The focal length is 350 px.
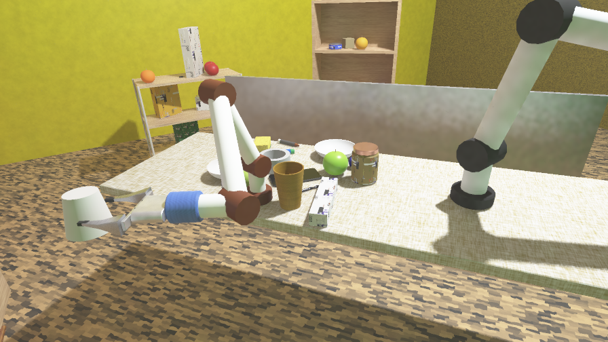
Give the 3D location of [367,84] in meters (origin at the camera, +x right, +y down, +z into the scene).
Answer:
(0.264, -0.360, 1.448)

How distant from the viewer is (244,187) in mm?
679

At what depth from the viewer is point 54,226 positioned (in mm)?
2089

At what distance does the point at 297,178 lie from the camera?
0.89m

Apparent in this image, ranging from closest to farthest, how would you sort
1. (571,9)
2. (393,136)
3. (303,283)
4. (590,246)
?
(571,9) < (590,246) < (393,136) < (303,283)

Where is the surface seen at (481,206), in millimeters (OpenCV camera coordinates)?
(463, 93, 908)

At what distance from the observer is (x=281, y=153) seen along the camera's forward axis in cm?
119.6

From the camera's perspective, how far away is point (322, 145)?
1.29 m

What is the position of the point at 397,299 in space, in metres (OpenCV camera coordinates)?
(0.409, 0.560, 1.514)

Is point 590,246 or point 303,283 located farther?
point 303,283

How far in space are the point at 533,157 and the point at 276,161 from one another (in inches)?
39.17

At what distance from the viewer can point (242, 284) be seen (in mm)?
1619

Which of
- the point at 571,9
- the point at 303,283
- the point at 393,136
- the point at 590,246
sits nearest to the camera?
the point at 571,9

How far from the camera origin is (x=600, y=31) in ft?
2.18

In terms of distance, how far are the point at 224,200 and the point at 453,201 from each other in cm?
63.8

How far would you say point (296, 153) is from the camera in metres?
1.29

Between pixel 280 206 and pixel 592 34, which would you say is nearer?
pixel 592 34

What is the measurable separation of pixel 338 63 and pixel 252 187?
1.70m

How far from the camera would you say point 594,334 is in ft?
4.38

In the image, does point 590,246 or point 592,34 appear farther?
point 590,246

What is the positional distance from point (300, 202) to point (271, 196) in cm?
8.8

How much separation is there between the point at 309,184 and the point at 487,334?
3.126 feet

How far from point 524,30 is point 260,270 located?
1.42 m
